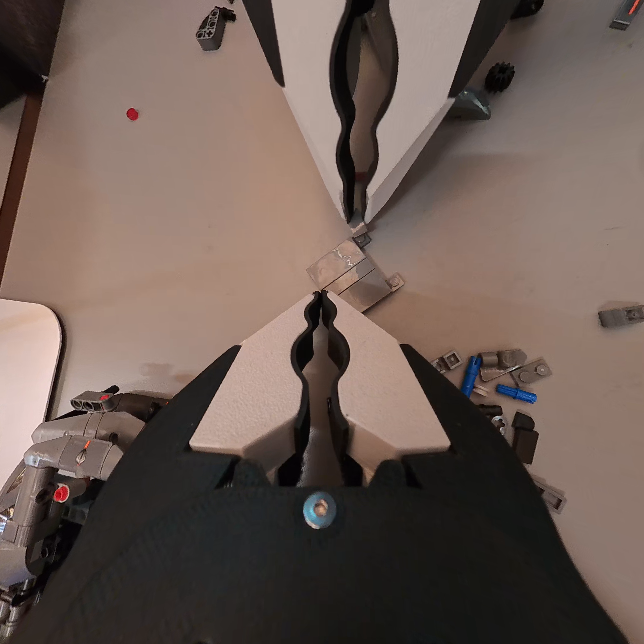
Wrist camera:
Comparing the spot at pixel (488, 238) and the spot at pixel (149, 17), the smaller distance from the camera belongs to the spot at pixel (488, 238).
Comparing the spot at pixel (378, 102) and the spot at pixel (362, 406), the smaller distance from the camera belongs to the spot at pixel (362, 406).
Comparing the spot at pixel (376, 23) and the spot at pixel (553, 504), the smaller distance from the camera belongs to the spot at pixel (553, 504).
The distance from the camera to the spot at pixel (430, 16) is 7.7 cm.
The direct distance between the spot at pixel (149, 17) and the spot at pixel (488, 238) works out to 30.6 cm.
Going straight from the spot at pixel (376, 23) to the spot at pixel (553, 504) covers 28.2 cm.
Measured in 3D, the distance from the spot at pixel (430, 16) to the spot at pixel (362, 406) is 11.1 cm.
